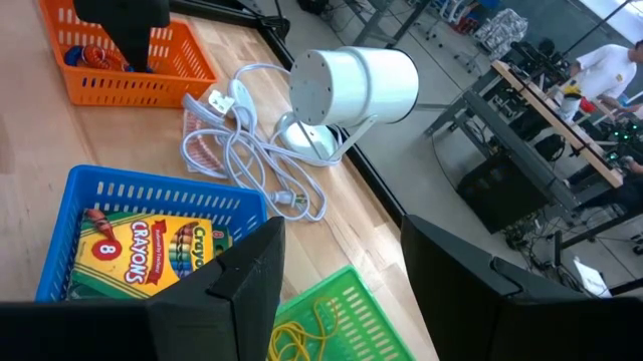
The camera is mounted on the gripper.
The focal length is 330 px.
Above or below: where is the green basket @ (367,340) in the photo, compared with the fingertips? Below.
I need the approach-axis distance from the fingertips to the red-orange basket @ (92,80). About 0.225 metres.
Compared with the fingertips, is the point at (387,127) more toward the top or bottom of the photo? Top.
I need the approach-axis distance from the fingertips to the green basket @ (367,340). About 0.148 metres.
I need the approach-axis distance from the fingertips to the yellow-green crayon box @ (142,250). About 0.116 metres.
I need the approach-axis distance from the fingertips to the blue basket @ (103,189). About 0.137 metres.
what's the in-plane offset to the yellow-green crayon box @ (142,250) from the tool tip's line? 0.146 metres left, then 0.082 metres down.
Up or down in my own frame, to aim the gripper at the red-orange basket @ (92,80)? Up.
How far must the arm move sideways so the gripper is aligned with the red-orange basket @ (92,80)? 0.227 metres left.
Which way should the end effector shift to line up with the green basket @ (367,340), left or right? Right.
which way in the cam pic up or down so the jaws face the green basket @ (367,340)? Down.
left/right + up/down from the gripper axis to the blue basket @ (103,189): 0.178 metres left, then 0.040 metres down.
